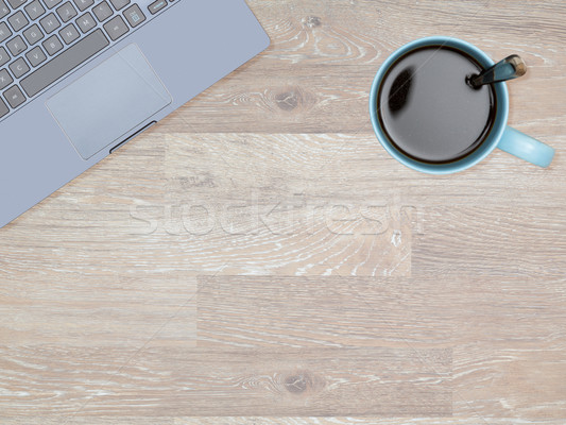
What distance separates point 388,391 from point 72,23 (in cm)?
59

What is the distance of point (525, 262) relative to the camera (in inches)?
23.6

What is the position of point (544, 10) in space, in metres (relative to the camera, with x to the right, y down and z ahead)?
(0.33, -0.25, 0.58)

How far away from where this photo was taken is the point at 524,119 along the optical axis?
23.1 inches

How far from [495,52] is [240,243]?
40cm

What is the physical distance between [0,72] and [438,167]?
19.8 inches

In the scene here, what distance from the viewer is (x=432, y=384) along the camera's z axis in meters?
0.60

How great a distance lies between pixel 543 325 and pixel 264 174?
402 millimetres

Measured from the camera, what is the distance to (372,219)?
59 centimetres

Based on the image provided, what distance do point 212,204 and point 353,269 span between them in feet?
0.65

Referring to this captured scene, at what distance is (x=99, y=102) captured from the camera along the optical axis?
0.55 meters

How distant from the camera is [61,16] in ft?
1.74

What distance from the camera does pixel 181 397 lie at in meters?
0.60

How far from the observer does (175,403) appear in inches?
23.4

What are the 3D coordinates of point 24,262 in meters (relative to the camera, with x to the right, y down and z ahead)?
(-0.33, 0.06, 0.59)

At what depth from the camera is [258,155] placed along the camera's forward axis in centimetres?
59

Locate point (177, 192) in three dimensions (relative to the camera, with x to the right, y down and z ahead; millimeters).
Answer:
(-134, -25, 592)

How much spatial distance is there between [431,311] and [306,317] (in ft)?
0.52
